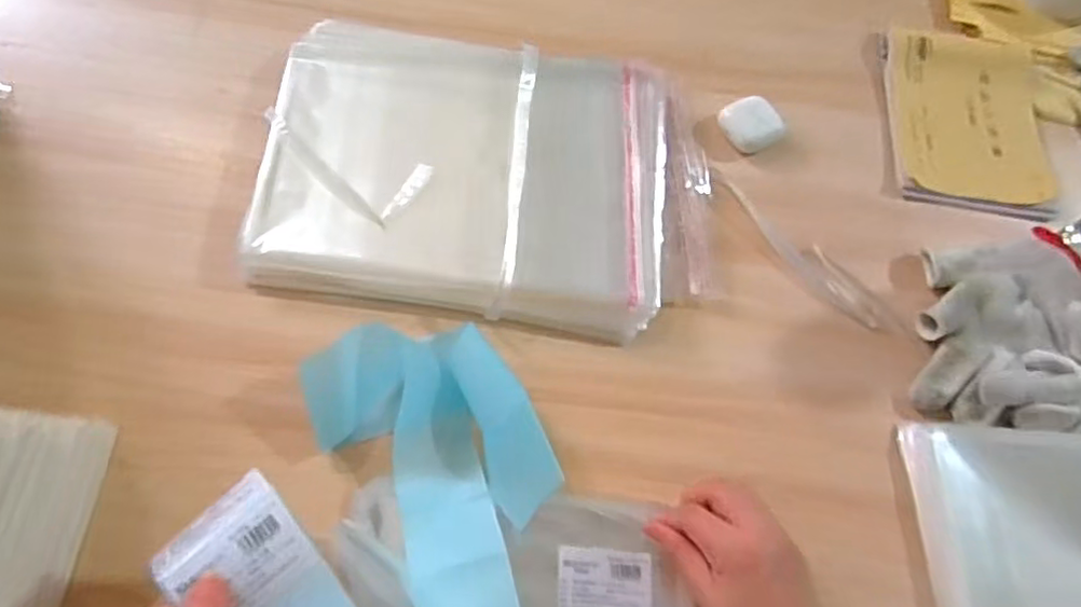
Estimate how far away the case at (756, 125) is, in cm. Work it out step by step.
Endpoints: (737, 99), (766, 148)
Physical size: about 5.1 cm
Size in the image = sqrt((766 - 737)^2 + (148 - 99)^2) = 57 px
Focal length: about 670 px
Distance = focal length * physical size / size in the image = 670 * 5.1 / 57 = 59.9 cm
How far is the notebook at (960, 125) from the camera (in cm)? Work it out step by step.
Endpoints: (970, 38), (970, 208)
Physical size: about 15.8 cm
Size in the image = 208 - 38 = 170 px
Distance = focal length * physical size / size in the image = 670 * 15.8 / 170 = 62.3 cm
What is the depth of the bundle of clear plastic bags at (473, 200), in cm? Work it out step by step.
Endpoints: (262, 155), (706, 227)
Physical size: about 38.3 cm
Size in the image = sqrt((706 - 262)^2 + (227 - 155)^2) = 450 px
Distance = focal length * physical size / size in the image = 670 * 38.3 / 450 = 57.0 cm
